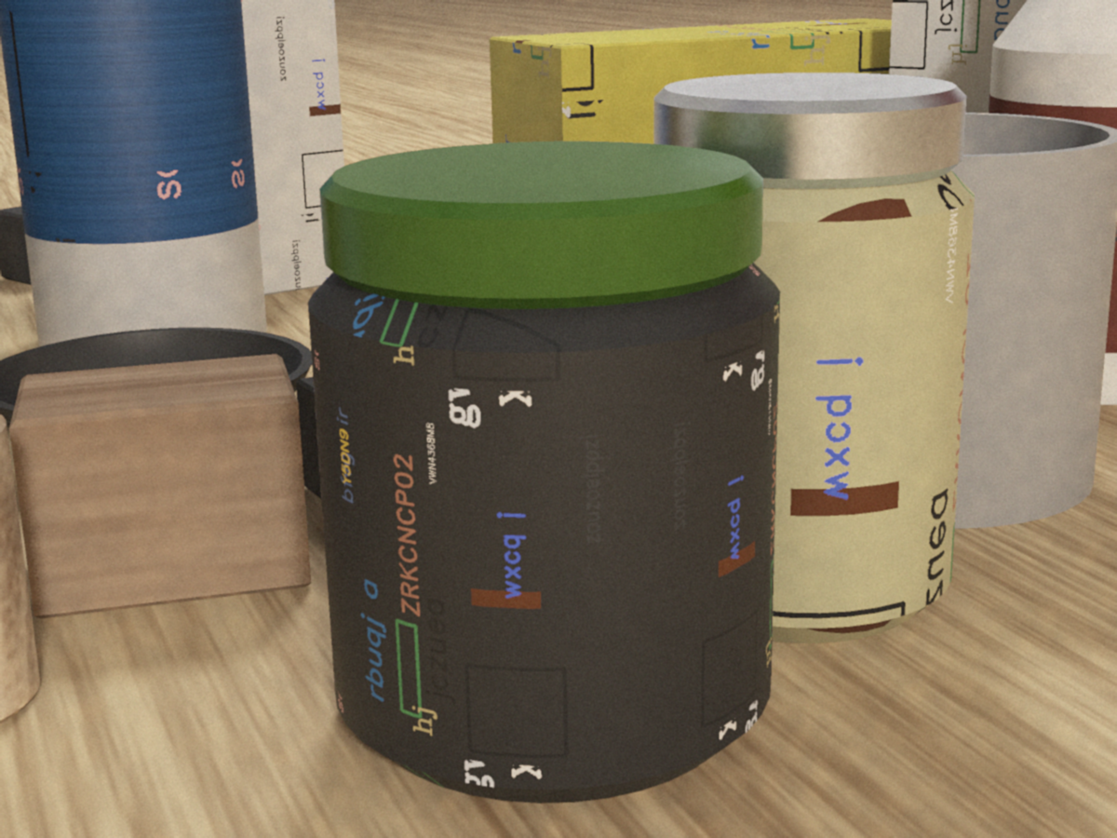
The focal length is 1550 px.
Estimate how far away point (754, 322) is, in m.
0.231
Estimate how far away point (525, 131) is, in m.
0.529
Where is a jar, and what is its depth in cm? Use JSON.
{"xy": [547, 461], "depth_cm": 22.0}
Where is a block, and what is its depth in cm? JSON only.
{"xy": [159, 484], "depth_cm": 31.1}
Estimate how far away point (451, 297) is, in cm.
21.9
